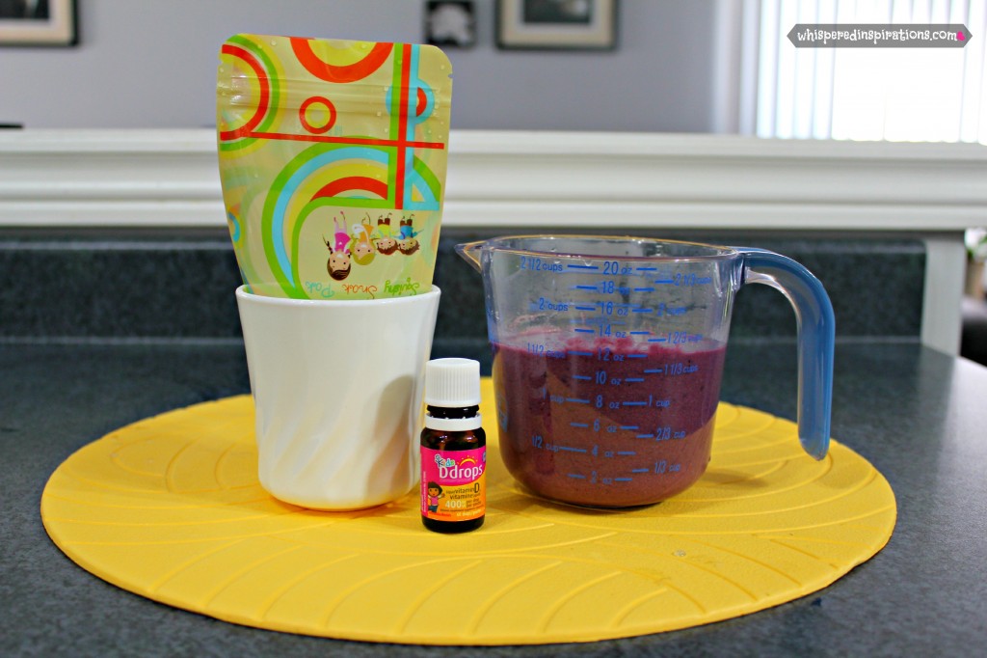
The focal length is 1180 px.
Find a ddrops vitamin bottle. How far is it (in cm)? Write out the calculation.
Pixel: (454, 448)
Edge pixels: (452, 359), (454, 531)
Span in the image = sqrt((454 - 452)^2 + (531 - 359)^2) = 172 px
Actual span ≈ 6.6 cm
Distance from the camera = focal length * actual span / span in the image = 1180 * 6.6 / 172 = 45.3 cm
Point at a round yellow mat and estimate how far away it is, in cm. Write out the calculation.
Pixel: (480, 576)
Edge pixels: (47, 529), (876, 546)
Span in the image = sqrt((876 - 47)^2 + (546 - 529)^2) = 829 px
Actual span ≈ 31.0 cm
Distance from the camera = focal length * actual span / span in the image = 1180 * 31.0 / 829 = 44.1 cm
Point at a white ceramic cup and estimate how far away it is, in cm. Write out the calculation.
Pixel: (337, 395)
Edge pixels: (337, 301), (337, 508)
Span in the image = 508 - 301 = 207 px
Actual span ≈ 8.3 cm
Distance from the camera = focal length * actual span / span in the image = 1180 * 8.3 / 207 = 47.3 cm
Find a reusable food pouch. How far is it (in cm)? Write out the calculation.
Pixel: (333, 163)
Edge pixels: (313, 39), (353, 297)
Span in the image = sqrt((353 - 313)^2 + (297 - 39)^2) = 261 px
Actual span ≈ 10.1 cm
Distance from the camera = focal length * actual span / span in the image = 1180 * 10.1 / 261 = 45.7 cm
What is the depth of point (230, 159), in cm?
45.4
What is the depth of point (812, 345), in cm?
48.9
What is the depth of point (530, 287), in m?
0.475
